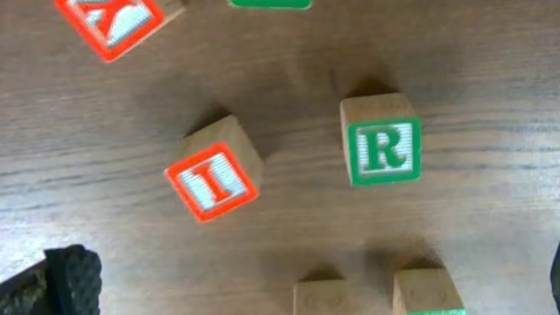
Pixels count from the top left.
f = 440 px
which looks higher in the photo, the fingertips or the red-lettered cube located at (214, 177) the red-lettered cube located at (214, 177)
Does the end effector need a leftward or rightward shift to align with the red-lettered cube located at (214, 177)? left
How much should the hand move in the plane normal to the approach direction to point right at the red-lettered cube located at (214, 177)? left 4.1 centimetres, down 3.4 centimetres
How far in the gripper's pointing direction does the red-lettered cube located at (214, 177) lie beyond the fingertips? approximately 8.3 centimetres
